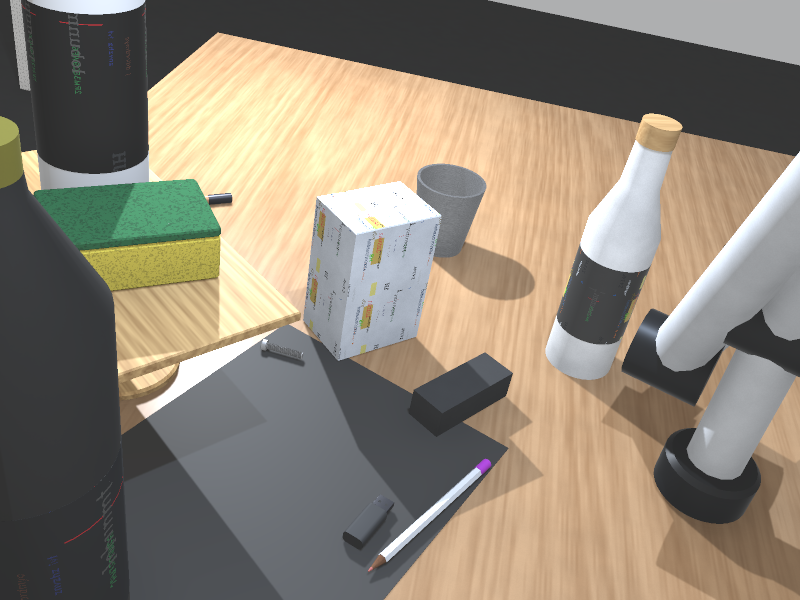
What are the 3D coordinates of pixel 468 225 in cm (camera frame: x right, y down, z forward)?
(6.9, -7.5, 84.9)

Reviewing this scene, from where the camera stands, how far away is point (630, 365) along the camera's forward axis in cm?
63.6

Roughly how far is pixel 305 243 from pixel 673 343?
15.47 inches

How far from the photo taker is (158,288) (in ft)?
1.807

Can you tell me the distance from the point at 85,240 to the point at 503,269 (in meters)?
0.461

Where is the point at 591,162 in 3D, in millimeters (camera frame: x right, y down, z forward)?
(254, -182, 1114)

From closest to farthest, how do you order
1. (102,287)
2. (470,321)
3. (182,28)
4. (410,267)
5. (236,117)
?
(102,287)
(410,267)
(470,321)
(236,117)
(182,28)

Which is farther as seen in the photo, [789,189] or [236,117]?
[236,117]

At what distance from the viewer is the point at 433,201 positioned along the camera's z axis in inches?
32.36

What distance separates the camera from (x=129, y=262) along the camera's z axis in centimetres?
53.2

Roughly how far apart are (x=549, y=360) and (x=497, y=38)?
369.6 centimetres

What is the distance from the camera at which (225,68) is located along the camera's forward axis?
1.181 meters

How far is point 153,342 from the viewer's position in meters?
0.507

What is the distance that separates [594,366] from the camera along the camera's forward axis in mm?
730

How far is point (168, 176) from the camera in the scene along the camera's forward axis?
0.913 m

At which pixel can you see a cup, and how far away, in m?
(449, 205), 0.819 m

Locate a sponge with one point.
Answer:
(140,231)

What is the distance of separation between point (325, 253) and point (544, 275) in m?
0.281

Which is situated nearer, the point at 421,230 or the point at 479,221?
the point at 421,230
